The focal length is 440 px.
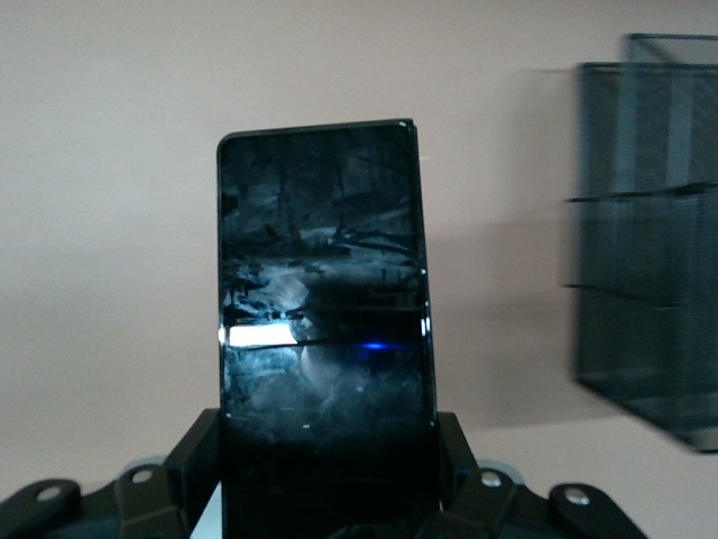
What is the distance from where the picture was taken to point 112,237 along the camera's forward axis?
0.390 meters

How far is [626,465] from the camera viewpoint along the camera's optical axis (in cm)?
48.8

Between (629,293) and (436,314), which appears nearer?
(629,293)

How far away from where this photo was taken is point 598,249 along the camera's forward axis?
0.416 m

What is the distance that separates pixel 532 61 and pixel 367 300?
1.311 ft

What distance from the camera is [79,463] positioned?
0.403m

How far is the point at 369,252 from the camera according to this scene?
0.471ft

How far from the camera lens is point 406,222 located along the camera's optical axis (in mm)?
143

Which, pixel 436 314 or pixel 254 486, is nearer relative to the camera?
pixel 254 486

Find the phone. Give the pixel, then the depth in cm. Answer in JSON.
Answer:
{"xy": [323, 302], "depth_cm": 14.3}

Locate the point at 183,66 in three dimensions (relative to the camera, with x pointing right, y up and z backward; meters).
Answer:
(-0.160, 0.183, -0.386)

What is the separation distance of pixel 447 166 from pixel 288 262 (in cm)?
31.9

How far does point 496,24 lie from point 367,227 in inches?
15.06

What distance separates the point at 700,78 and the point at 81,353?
2.220 ft

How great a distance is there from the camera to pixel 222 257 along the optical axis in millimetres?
147

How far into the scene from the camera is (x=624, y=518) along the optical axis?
9.5cm

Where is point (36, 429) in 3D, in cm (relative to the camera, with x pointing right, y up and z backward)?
(-29.9, -14.6, -39.5)

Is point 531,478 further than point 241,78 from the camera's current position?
Yes
